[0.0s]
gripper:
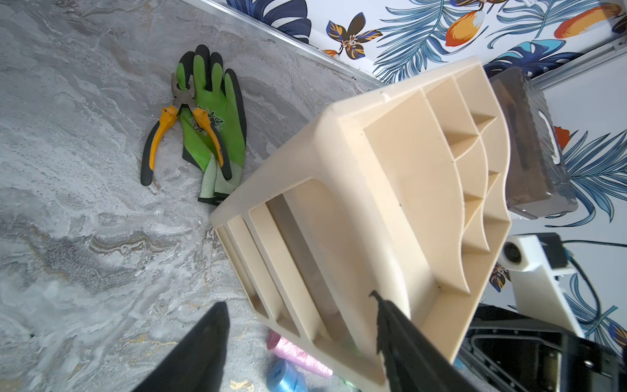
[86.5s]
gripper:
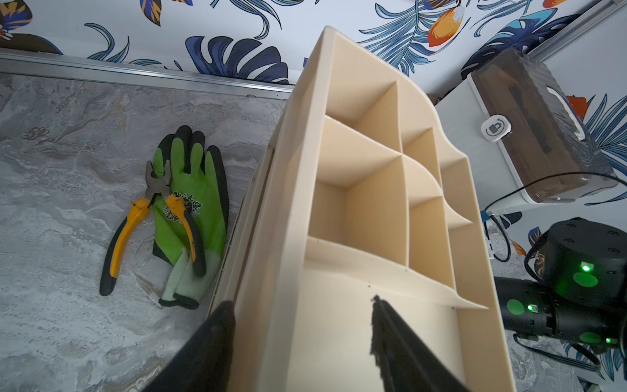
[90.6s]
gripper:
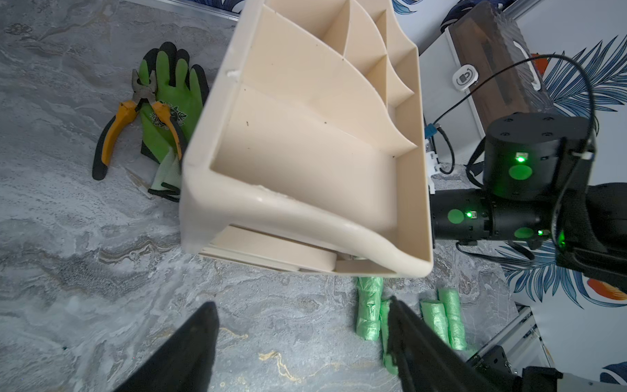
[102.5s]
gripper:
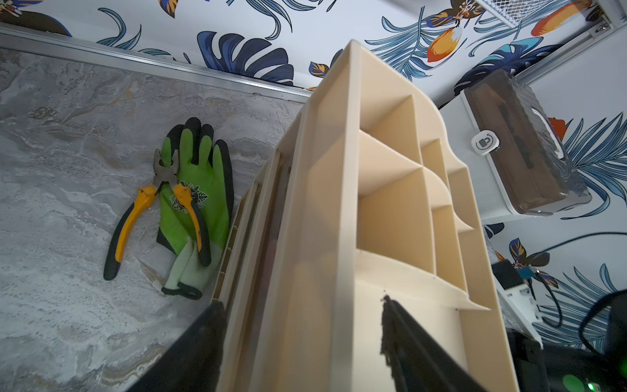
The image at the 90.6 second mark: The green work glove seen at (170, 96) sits 0.332 m from the camera.
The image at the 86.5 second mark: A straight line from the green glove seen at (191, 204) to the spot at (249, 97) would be 0.222 m long.
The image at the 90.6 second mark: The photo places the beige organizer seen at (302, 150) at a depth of 0.158 m.
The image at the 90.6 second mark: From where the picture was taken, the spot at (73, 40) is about 0.298 m away.
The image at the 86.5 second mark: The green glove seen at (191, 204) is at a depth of 0.315 m.
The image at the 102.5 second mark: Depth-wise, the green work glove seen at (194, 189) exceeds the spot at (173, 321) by 0.045 m.
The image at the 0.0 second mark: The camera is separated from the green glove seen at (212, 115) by 0.342 m.
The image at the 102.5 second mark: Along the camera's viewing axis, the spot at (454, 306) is 0.177 m out.
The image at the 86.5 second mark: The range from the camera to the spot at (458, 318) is 0.163 m.
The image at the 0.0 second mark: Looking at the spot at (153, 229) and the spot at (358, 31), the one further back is the spot at (358, 31).
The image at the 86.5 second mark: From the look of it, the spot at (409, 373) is 0.075 m from the camera.
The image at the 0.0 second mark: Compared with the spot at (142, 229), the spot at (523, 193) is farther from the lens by 0.234 m.
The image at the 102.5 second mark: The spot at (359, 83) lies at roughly 0.117 m from the camera.
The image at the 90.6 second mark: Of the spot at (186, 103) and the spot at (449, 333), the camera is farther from the spot at (449, 333).
